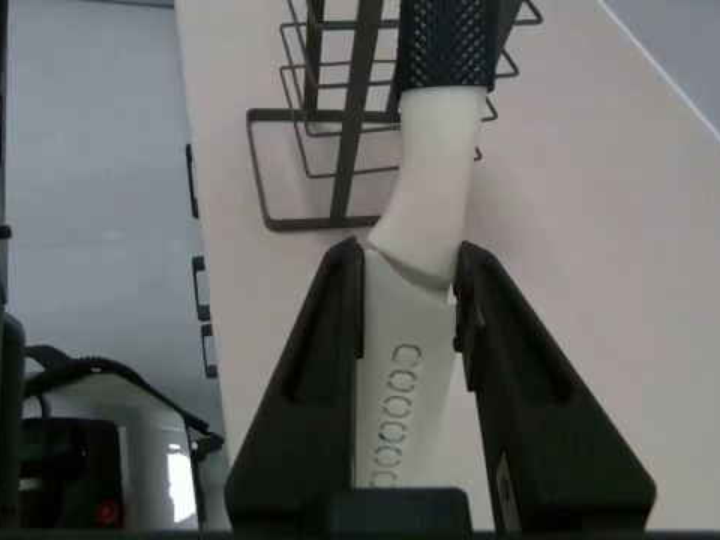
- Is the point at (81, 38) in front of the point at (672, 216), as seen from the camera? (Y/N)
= N.
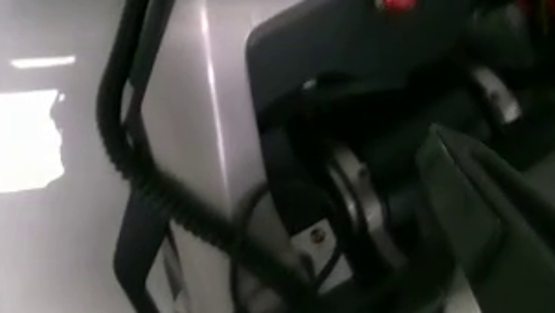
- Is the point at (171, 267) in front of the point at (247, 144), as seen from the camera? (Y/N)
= N.
